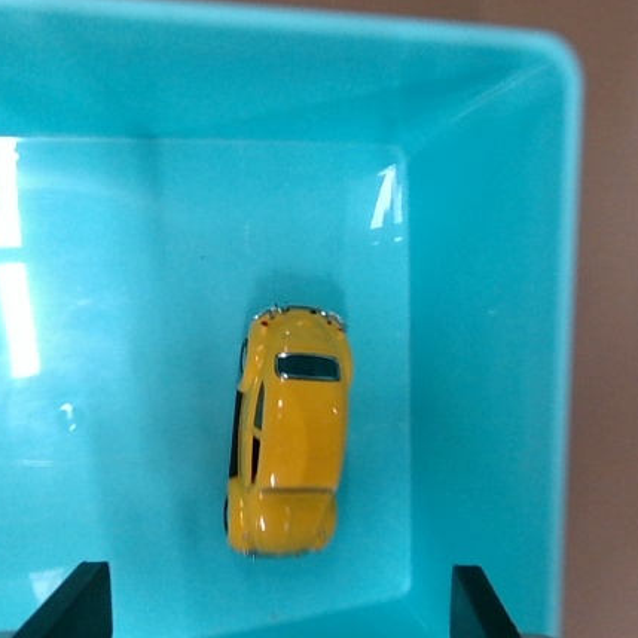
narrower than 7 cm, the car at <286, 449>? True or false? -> True
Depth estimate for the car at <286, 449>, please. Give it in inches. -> Approximately 8.8 in.
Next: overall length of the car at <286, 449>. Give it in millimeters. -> Estimated 103 mm.
